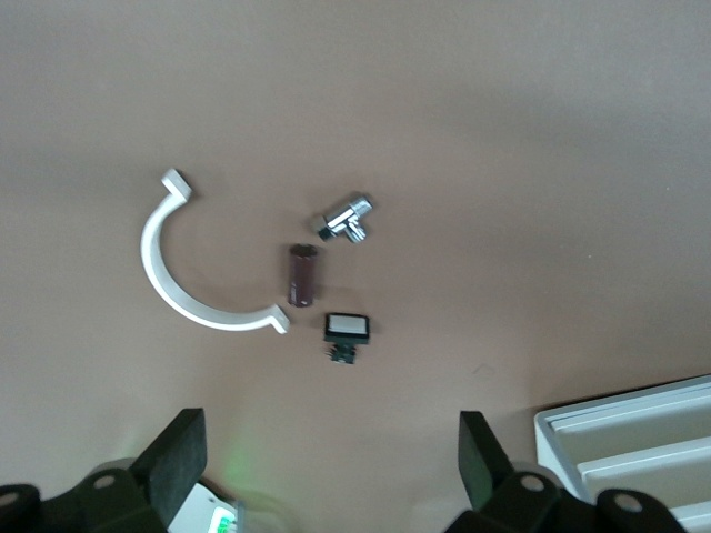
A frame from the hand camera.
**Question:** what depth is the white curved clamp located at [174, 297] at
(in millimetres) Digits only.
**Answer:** 457

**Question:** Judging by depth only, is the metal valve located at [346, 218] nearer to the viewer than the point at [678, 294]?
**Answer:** yes

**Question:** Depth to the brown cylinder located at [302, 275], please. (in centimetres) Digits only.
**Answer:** 43.9

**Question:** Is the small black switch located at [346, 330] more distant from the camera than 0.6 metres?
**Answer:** no

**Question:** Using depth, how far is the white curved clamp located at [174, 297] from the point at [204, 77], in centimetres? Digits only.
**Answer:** 22.3

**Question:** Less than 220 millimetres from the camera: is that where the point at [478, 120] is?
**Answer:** no

